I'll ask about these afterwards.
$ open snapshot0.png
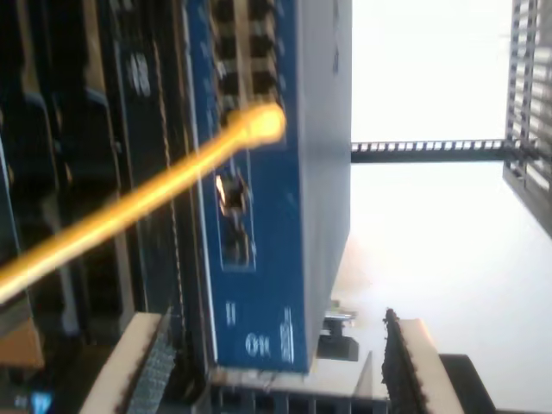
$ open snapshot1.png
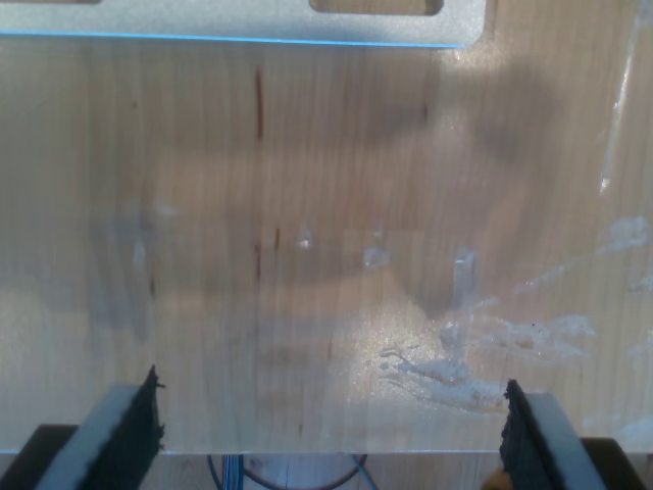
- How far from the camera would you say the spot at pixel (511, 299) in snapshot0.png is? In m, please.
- 0.91 meters
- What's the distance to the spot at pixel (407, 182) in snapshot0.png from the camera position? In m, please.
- 0.89 meters
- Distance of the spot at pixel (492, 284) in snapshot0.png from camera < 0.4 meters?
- nope
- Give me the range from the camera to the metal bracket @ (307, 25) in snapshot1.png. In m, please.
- 0.14 meters
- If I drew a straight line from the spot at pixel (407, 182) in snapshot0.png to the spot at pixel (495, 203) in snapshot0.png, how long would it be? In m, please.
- 0.14 meters
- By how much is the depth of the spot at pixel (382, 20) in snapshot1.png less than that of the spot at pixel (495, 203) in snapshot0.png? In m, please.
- 0.72 meters
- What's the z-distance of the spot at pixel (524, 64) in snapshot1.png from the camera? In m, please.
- 0.15 meters
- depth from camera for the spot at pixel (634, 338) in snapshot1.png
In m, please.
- 0.18 meters
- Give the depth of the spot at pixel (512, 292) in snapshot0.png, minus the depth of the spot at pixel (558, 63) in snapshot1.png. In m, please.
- 0.75 meters
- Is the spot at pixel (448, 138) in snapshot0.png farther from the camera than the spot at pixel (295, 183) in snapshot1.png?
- yep
